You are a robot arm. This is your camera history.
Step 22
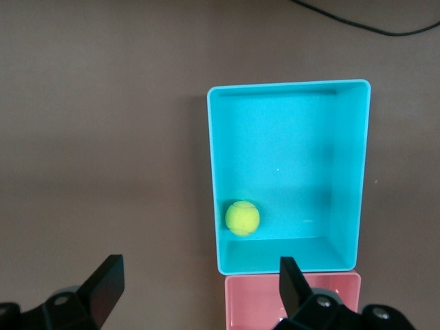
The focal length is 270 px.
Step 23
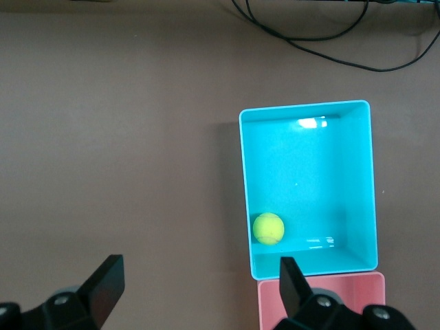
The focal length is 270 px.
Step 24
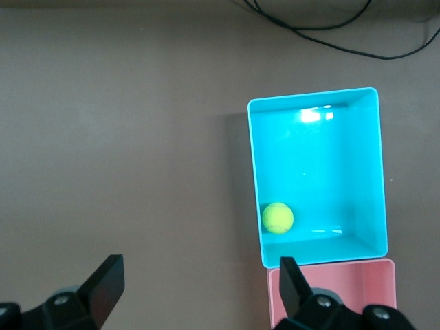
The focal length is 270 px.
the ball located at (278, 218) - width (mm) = 66
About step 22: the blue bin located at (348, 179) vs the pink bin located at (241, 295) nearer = blue bin
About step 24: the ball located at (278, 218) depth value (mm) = 539
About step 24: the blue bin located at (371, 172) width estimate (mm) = 252
